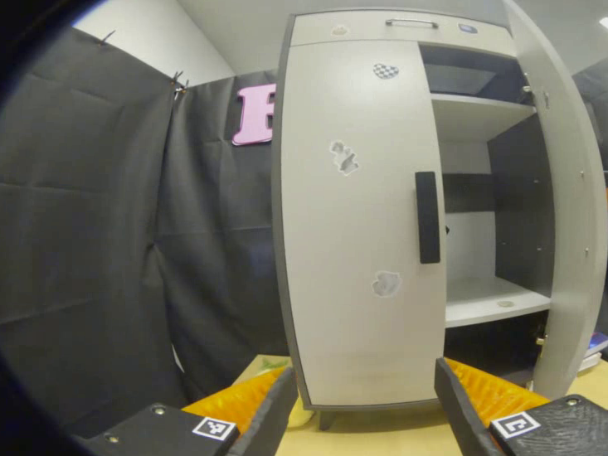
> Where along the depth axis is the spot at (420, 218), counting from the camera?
35 cm.
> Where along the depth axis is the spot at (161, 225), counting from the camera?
99 cm.
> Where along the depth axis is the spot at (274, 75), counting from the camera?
103 cm.
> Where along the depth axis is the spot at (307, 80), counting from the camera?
43 cm.
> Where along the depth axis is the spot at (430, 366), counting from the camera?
38 cm.
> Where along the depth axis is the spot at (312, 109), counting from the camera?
42 cm.
